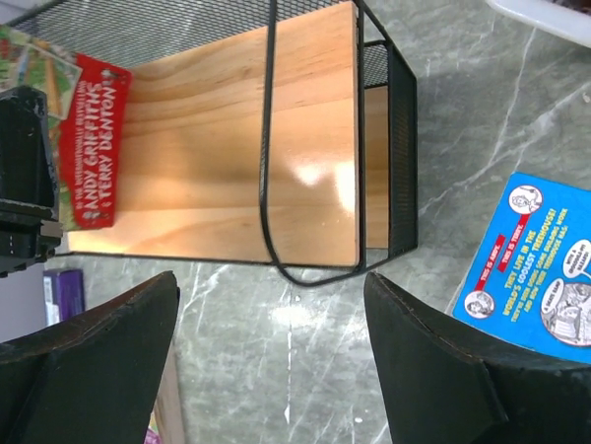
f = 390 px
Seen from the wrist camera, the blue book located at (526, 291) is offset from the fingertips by 7.8 inches right.
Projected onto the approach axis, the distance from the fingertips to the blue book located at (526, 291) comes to 3.2 inches.
